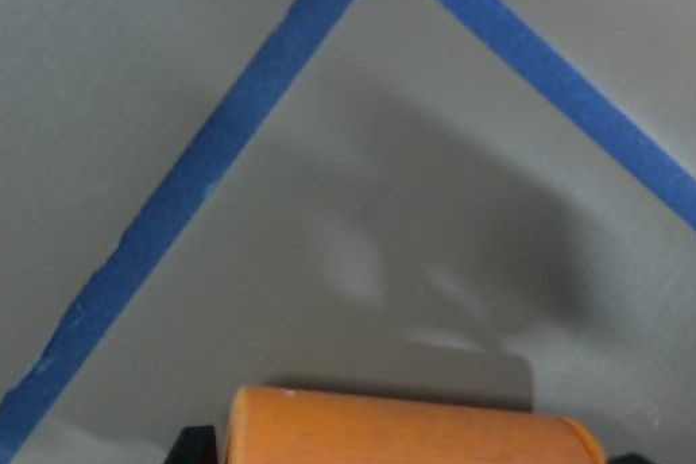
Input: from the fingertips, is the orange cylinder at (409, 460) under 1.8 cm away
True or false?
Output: False.
